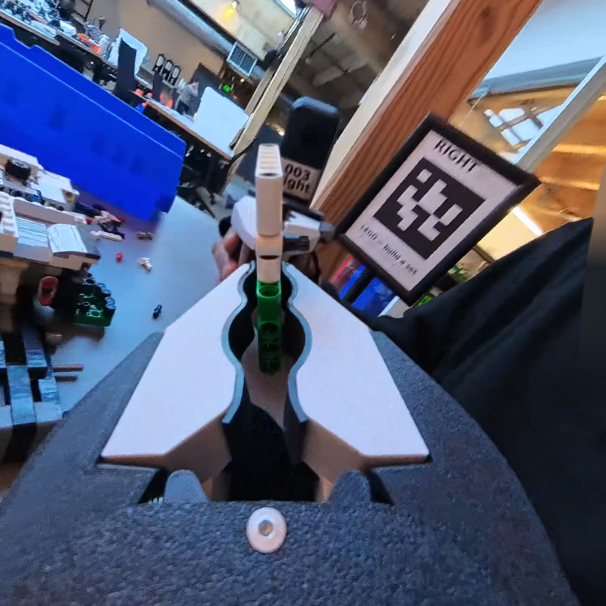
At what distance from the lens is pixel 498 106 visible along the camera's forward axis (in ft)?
12.614

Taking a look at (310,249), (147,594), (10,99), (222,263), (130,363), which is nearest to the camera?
(147,594)

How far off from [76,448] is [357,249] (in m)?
0.737

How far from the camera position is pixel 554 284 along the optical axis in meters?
0.337

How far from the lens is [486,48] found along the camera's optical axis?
78.6 cm

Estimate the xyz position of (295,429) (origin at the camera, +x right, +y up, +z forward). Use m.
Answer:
(-0.002, -0.028, 0.073)

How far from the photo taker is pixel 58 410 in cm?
13.4

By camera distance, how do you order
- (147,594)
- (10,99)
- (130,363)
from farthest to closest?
1. (10,99)
2. (130,363)
3. (147,594)

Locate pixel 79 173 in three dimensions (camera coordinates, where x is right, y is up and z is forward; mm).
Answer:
(-285, 164, 385)

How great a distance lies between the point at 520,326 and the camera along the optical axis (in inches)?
12.97

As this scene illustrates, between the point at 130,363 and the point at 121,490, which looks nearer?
the point at 121,490

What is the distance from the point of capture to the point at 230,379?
3.11 inches

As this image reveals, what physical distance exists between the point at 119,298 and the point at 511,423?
0.338m

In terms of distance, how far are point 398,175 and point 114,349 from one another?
0.671 m

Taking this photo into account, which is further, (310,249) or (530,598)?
(310,249)

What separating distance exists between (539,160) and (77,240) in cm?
270.9

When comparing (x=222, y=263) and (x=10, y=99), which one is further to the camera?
(x=10, y=99)

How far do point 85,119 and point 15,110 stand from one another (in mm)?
70

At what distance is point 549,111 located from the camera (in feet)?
11.282

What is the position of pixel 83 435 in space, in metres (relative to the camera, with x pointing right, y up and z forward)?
(-0.046, -0.027, 0.063)

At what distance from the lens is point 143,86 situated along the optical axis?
13.189 feet

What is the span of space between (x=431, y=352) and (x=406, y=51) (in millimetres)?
791

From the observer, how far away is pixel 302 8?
4.917 m
